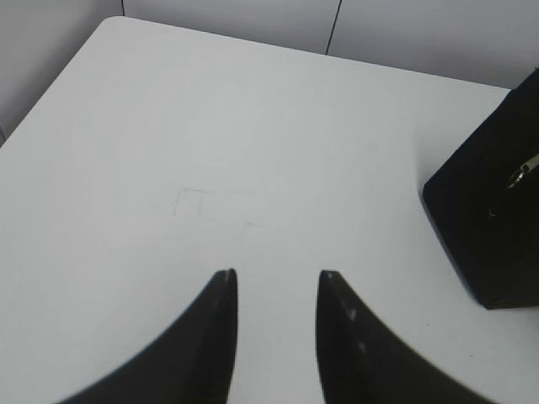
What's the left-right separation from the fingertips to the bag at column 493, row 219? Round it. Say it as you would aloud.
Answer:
right: twenty centimetres
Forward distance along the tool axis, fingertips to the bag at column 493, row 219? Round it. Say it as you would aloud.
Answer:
twenty-five centimetres
